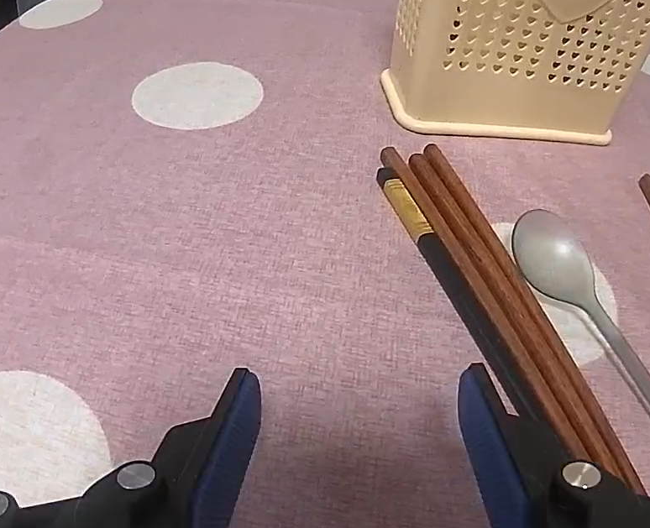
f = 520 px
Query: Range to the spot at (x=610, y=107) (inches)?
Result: 10 in from the camera.
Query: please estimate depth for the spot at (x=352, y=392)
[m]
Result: It's roughly 0.15 m from the lens.
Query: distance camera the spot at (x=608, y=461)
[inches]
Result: Close to 5 in.
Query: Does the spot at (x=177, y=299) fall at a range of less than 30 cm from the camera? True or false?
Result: true
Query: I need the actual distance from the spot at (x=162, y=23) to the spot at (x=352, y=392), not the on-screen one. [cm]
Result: About 29 cm, straight-line.
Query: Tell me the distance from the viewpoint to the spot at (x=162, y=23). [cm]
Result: Somewhere near 32 cm.
